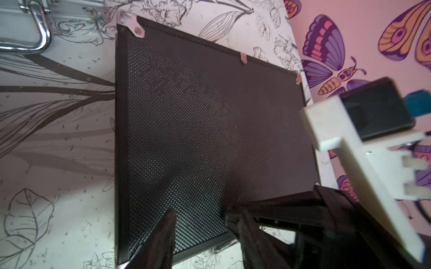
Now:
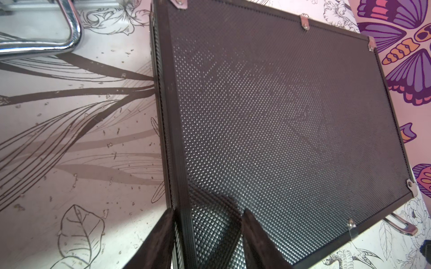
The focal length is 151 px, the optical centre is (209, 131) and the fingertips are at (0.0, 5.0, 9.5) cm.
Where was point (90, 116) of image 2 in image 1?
[51, 111]
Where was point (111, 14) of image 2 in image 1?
[82, 26]
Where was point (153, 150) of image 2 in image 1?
[109, 145]
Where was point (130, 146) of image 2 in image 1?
[87, 140]
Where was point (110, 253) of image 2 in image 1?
[56, 233]
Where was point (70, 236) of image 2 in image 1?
[17, 216]
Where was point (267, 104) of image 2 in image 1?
[204, 116]
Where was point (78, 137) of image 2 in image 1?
[37, 129]
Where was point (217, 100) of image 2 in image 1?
[162, 109]
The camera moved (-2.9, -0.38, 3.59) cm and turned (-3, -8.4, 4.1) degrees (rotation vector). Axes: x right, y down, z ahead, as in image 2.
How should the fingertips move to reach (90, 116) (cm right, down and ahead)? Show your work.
Same point in image 1: (51, 111)
Lens distortion: small
Without the rotation = (51, 111) rotated by (3, 8.4, -4.1) degrees = (90, 115)
Disparity in y = 115 - 116 = -1 px, too small to triangulate
Depth: about 12.5 cm
Right of the camera = (x - centre x) * depth / focal length = (90 - 209) * 12.5 / 151 = -9.9 cm
Down from the camera = (y - centre y) * depth / focal length = (116 - 131) * 12.5 / 151 = -1.2 cm
From the fingertips = (right, down, depth) - fingertips = (-9.9, -1.2, 12.5) - (0.0, 5.0, 9.5) = (-9.9, -6.2, 3.0) cm
Between the fingers? no
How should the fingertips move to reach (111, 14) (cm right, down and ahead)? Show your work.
Same point in image 1: (82, 26)
Lens distortion: small
Without the rotation = (82, 26) rotated by (3, 8.4, -4.1) degrees = (106, 34)
Disparity in y = 34 - 14 = 20 px
Pixels from centre = 34 - 131 = -97 px
Depth = (focal length * move down - pixels from centre * move ahead) / disparity = (151 * (-0.38) - (-97) * 3.59) / 20 = (-57.38 - (-348.23)) / 20 = 290.85 / 20 = 14.5 cm
Right of the camera: about -9.4 cm
Down from the camera: about -10.6 cm
From the fingertips = (right, down, depth) - fingertips = (-9.4, -10.6, 14.5) - (0.0, 5.0, 9.5) = (-9.4, -15.6, 5.0) cm
Between the fingers? no
